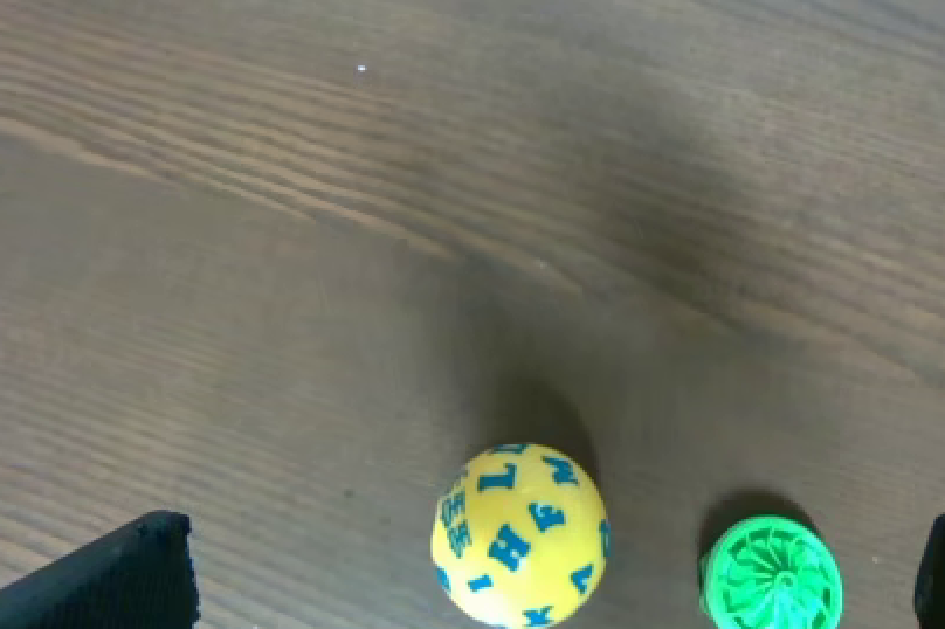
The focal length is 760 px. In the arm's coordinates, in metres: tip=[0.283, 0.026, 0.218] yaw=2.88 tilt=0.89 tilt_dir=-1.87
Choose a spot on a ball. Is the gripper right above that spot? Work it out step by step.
Ball: at (522, 520)
Spot straight below the gripper: (513, 606)
Gap right in the picture ~ 0.002 m
Gap up in the picture ~ 0.026 m
Picture right, in the arm's axes = (cos(yaw), sin(yaw)) = (cos(2.88), sin(2.88)) = (-0.966, 0.259)
Picture up, in the arm's axes = (-sin(yaw), cos(yaw)) = (-0.259, -0.966)
Move = gap right * picture right + gap up * picture up = 0.002 * (-0.966, 0.259) + 0.026 * (-0.259, -0.966) = (-0.009, -0.025) m
New position = tip + move = (0.283, 0.026) + (-0.009, -0.025) = (0.274, 0.001) m
Length of the move = sqrt((-0.009)**2 + (-0.025)**2) = 0.027 m
Lined up (within 0.02 m)? 0.027 >= 0.02, so no
